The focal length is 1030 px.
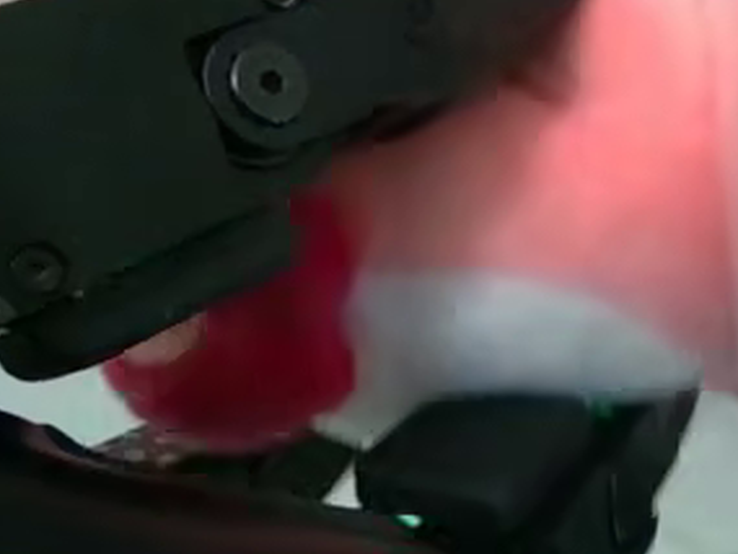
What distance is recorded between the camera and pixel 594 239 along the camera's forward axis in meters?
0.112

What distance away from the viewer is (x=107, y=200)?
0.079 metres

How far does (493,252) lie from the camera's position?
0.114 meters

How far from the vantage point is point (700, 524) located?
39.2cm

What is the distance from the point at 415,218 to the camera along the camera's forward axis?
11.5 cm

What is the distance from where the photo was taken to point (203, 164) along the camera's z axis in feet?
0.275

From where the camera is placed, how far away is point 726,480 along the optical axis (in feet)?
1.166

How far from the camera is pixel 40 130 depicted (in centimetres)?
7.5

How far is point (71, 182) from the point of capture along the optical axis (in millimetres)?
76
